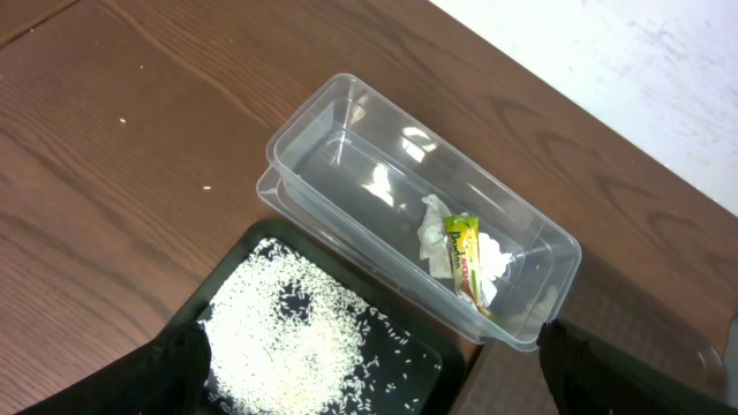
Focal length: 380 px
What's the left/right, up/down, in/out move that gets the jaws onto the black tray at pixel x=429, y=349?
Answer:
0.065 m to the right, then 0.256 m down, then 0.237 m forward
